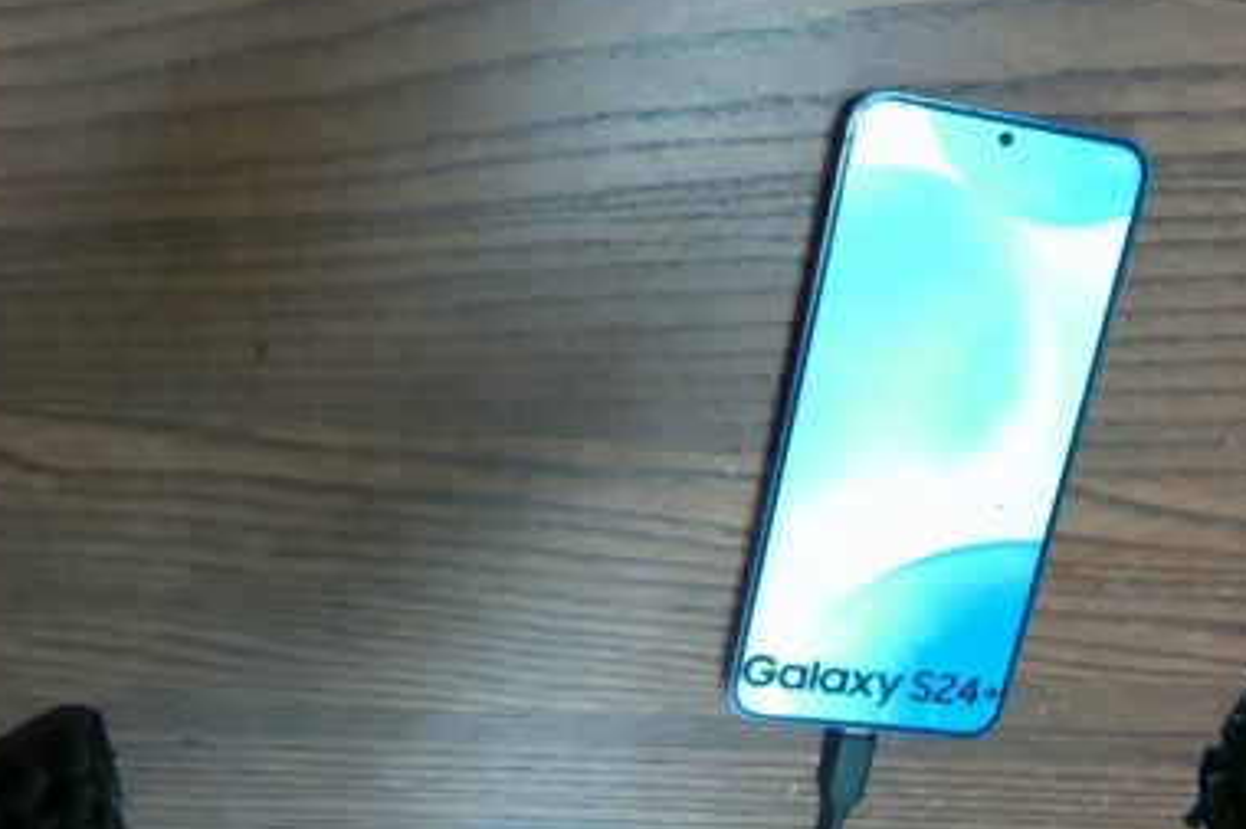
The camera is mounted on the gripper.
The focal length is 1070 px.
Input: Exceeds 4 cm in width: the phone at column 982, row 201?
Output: yes
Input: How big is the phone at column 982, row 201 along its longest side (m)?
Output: About 0.156 m, I think.
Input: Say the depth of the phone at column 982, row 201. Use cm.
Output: Roughly 24.7 cm from the viewpoint.
